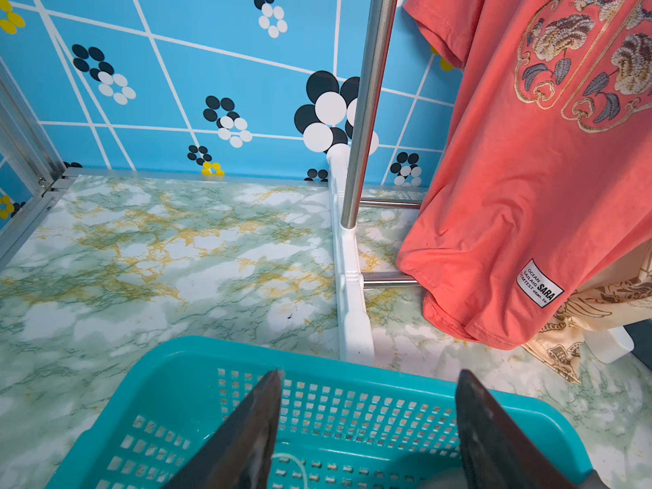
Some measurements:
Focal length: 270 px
[INFO] the basket near <195, 364> left/right of gripper: left
[INFO] the basket near <195, 364> ahead of fingertips along the tool axis: 82 mm
